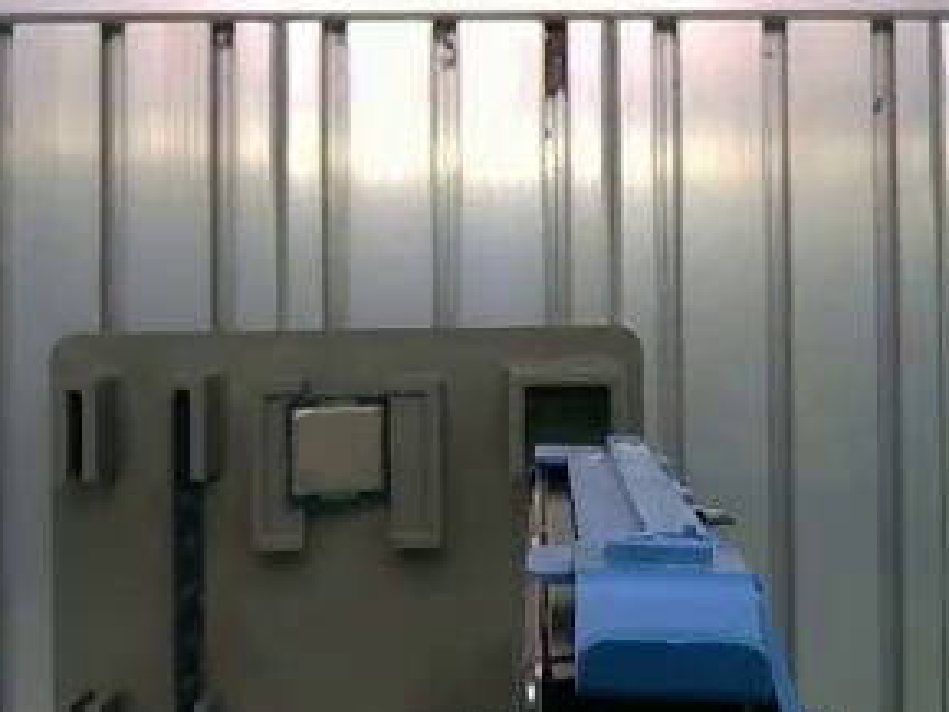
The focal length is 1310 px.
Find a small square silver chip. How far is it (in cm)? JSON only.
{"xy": [336, 444], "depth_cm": 45.0}
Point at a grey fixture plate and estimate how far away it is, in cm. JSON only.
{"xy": [172, 621], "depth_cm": 45.3}
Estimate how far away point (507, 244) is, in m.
0.47
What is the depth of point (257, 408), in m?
0.45
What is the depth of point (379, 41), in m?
0.47
